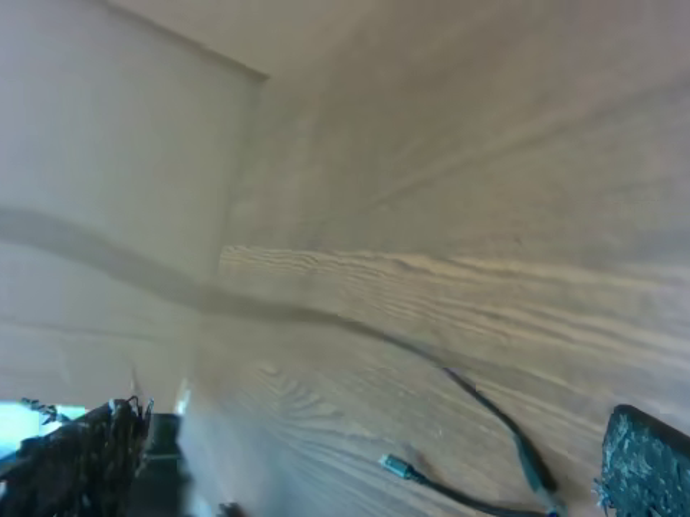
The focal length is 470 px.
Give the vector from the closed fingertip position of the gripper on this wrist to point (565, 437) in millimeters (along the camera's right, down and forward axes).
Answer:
(119, 68, 163)

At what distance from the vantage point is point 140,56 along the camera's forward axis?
38.17 inches

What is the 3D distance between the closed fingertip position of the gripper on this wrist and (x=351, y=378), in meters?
0.384

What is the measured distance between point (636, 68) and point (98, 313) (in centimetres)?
99.2

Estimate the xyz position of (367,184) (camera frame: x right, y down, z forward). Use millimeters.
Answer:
(26, -83, 526)

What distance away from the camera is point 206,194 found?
105.0 cm

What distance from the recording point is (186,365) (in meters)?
1.030

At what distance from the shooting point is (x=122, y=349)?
38.70 inches

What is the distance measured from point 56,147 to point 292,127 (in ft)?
1.565

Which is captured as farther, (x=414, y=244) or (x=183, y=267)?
(x=183, y=267)

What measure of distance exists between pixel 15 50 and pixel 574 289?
104.0 centimetres

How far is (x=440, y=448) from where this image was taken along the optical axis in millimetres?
341

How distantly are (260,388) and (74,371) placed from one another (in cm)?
49.5

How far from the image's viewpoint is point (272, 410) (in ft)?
2.032

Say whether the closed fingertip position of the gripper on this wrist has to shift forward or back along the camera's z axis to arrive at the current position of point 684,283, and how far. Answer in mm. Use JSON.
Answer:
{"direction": "forward", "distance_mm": 124}

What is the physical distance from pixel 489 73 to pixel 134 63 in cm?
83.2

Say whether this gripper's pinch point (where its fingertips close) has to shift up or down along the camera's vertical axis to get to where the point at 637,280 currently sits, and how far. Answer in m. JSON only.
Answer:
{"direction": "up", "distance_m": 0.022}

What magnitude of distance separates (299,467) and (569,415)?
0.350 metres

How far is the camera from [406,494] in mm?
363

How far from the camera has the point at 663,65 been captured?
25.1cm

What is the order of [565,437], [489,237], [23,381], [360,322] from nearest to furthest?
[565,437], [489,237], [360,322], [23,381]

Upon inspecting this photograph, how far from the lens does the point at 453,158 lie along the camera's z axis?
1.317 ft

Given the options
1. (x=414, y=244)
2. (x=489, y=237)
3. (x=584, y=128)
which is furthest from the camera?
(x=414, y=244)

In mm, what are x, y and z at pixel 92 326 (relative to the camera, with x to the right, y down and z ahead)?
(-498, 135, 962)

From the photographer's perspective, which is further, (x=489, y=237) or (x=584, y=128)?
(x=489, y=237)

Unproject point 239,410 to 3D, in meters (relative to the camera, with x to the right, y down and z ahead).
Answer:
(-0.160, 0.232, 0.727)

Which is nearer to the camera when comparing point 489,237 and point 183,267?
point 489,237
